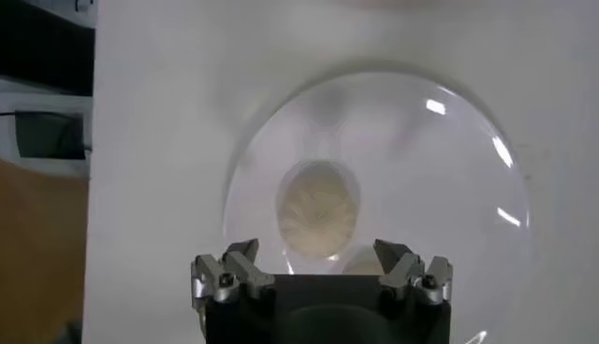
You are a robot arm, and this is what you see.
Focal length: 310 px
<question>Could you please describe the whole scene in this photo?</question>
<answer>A dark gripper with metallic joints reaches in from the bottom edge, over a shiny white plate on a white surface. A pale, round, beige item sits on the plate, with part of another pale shape visible behind the gripper. Dark objects and a brown area can be seen beyond the surface on the left.</answer>
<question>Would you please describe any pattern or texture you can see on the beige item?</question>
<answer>It has faint lines or folds that seem to spread out from its middle.</answer>
<question>How far from the camera would you say the point at [134, 319] is, in inches?</question>
<answer>12.2 inches</answer>
<question>depth of the plate located at [421, 159]
I need it in inches.</question>
<answer>12.7 inches</answer>
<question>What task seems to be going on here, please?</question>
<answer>Handling pale, round items with a gripper</answer>
<question>How far away from the viewer does the point at [503, 259] sit, in inches?</question>
<answer>12.6 inches</answer>
